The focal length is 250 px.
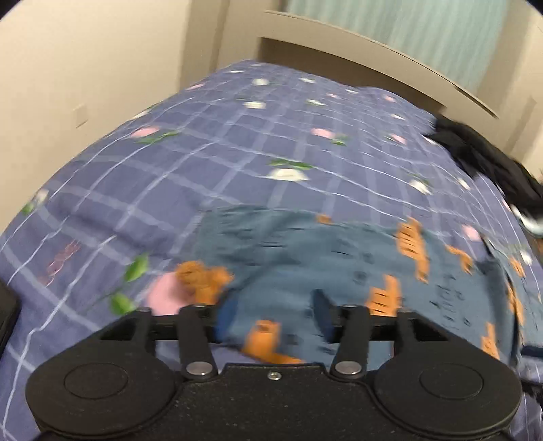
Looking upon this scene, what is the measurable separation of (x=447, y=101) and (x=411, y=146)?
1258 mm

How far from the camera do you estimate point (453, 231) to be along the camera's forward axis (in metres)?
0.35

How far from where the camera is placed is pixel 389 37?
54.65 inches

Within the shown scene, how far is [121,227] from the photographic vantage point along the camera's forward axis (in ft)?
0.71

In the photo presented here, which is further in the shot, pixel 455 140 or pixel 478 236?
pixel 455 140

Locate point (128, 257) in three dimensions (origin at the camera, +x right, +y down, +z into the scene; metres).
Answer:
(-0.133, 0.021, 0.204)

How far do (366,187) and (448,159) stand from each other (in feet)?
1.60

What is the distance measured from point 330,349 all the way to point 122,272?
185 mm

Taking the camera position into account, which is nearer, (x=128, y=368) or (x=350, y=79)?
(x=128, y=368)

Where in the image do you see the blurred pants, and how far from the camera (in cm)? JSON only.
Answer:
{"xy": [305, 257], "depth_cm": 22.7}

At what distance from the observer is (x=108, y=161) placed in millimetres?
276

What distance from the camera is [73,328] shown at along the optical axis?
142mm

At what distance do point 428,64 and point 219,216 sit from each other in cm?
222.2

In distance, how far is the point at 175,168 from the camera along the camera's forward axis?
29.6cm

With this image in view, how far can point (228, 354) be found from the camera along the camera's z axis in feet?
0.55

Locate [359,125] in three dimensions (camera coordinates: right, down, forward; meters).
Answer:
(0.224, -0.286, 0.605)

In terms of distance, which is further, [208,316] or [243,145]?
[243,145]

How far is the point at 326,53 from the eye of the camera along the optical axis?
4.489 feet
